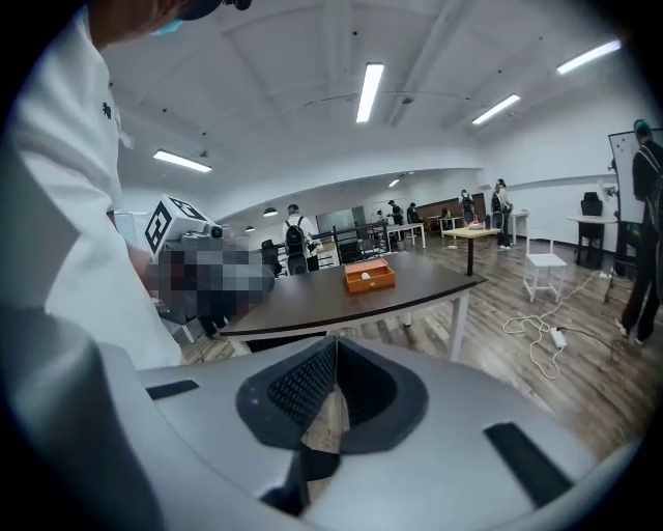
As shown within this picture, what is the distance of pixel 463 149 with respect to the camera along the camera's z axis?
3.063 meters

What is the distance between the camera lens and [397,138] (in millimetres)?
3112

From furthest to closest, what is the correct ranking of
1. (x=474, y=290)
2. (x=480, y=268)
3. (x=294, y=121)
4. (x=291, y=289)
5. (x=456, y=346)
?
(x=294, y=121), (x=480, y=268), (x=474, y=290), (x=291, y=289), (x=456, y=346)

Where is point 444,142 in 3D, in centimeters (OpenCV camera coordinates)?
(298.4, -325.6, 306.6)

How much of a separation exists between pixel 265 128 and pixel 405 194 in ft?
17.322

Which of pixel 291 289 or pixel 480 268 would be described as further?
pixel 480 268

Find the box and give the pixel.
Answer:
(368, 276)

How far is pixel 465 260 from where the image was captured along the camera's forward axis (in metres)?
2.579

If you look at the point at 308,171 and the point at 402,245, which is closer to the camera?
the point at 308,171

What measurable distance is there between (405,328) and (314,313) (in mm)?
1240

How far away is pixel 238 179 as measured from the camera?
3445mm

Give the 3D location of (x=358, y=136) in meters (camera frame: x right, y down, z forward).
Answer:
(0.589, -3.012, 3.100)

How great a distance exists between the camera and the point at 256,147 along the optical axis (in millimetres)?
3065

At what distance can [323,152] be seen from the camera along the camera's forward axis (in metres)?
3.245

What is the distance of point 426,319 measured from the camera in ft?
4.887

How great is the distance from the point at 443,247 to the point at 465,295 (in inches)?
157.74

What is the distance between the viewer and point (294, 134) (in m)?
3.003

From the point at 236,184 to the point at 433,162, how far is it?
203.40 inches
